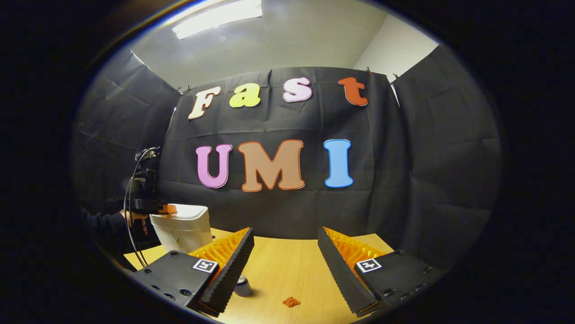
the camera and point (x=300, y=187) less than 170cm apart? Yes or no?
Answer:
yes
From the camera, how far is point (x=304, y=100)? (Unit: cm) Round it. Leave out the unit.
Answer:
80
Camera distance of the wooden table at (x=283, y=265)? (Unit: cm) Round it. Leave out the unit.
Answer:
52
